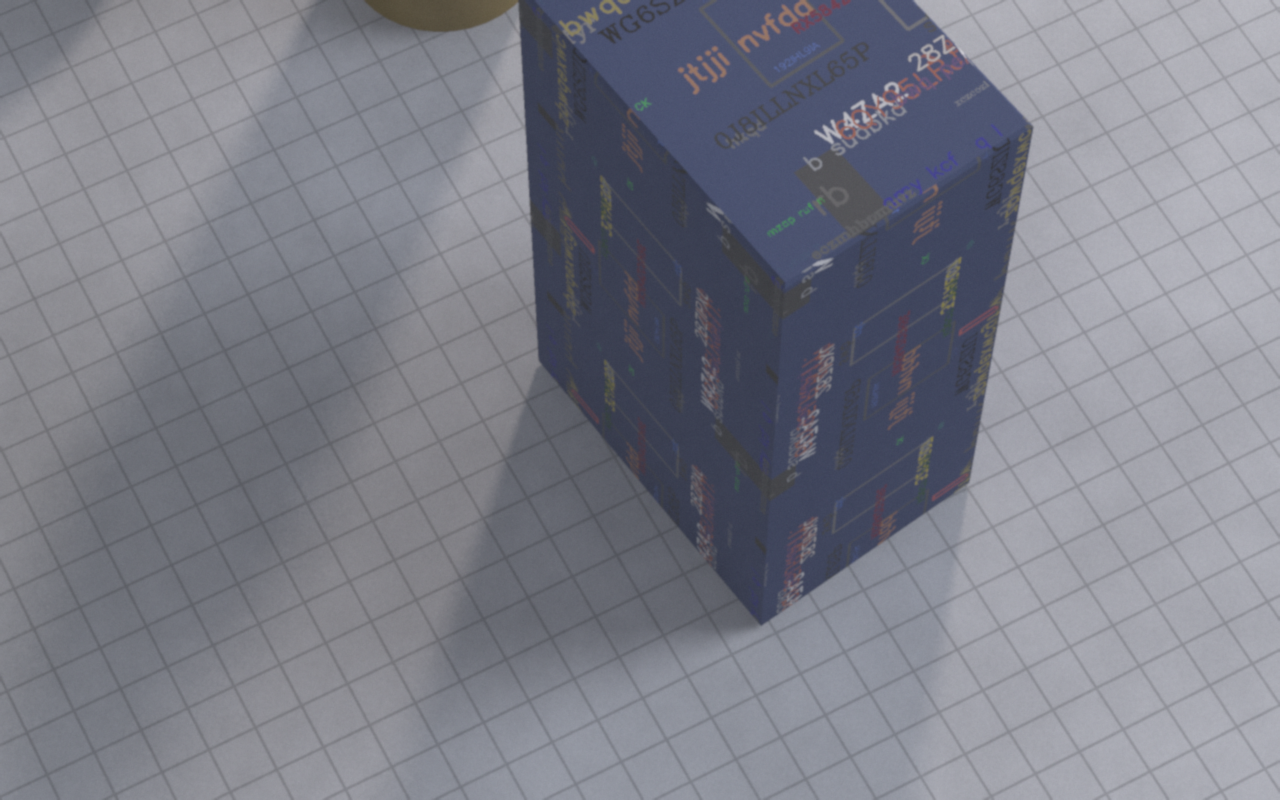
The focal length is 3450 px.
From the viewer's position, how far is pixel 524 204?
33.93 inches

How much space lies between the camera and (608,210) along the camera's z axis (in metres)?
0.732

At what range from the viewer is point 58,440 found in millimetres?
830

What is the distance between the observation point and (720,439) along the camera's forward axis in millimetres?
754

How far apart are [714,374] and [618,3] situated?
84 mm

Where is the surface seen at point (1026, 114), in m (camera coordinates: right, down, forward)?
(0.098, -0.072, 0.874)

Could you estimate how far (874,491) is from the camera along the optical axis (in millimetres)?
786

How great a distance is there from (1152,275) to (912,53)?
0.177 meters

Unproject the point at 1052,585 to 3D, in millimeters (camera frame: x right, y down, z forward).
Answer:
(97, 44, 811)

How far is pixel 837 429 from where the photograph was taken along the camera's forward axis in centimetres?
74.2

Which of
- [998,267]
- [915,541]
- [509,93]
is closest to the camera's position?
[998,267]

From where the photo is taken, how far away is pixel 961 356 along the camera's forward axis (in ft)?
2.483

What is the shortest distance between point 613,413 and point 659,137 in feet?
0.453

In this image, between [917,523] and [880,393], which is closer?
[880,393]

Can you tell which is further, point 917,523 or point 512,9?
point 512,9

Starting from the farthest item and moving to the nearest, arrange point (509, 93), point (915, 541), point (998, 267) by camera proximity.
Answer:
point (509, 93) → point (915, 541) → point (998, 267)

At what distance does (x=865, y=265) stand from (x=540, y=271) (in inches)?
5.16

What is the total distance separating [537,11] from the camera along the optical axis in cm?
70.0

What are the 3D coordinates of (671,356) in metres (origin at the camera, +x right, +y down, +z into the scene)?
(0.007, -0.009, 0.751)

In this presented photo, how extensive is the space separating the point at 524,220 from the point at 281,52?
81 millimetres

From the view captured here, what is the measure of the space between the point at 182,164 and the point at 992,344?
224 mm

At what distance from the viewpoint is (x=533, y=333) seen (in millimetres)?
844

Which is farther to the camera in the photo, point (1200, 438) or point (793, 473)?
point (1200, 438)
